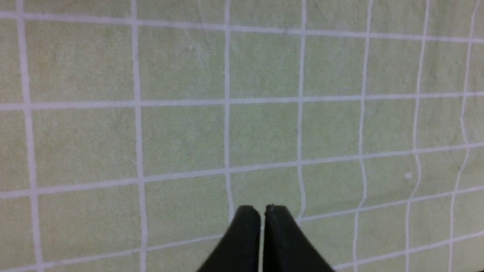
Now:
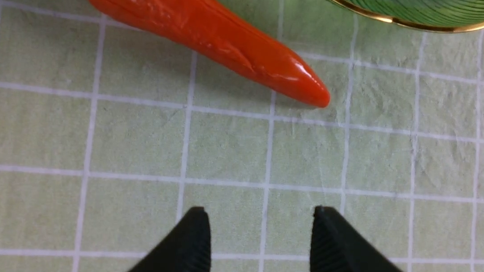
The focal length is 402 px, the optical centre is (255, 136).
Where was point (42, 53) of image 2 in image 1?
out of view
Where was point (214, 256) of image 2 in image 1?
[78, 105]
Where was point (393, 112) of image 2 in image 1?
out of view
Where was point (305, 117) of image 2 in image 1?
out of view
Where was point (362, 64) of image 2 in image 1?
out of view
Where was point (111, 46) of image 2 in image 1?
out of view
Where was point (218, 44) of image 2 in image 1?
out of view
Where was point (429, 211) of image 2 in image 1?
[321, 48]
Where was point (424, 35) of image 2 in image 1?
out of view
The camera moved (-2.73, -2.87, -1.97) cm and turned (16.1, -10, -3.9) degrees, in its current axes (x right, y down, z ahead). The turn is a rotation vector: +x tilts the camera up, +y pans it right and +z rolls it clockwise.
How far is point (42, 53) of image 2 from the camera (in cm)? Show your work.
Same point in image 1: out of view, so can't triangulate
Depth ≈ 20.1 cm
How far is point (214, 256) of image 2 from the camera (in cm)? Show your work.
Same point in image 1: (78, 105)
Lens distortion: small
With the camera's turn undone = (78, 105) rotated by (-16.1, 10, 3.9) degrees = (154, 209)
Shift in x = 154 - 214 = -60 px
Pixels from centre = 154 - 255 = -101 px
Depth = (focal length × move right - pixels from centre × move ahead) / shift = (402 × (-2.73) - (-101) × (-1.97)) / (-60) = (-1097.46 - 198.97) / (-60) = -1296.43 / (-60) = 21.6 cm
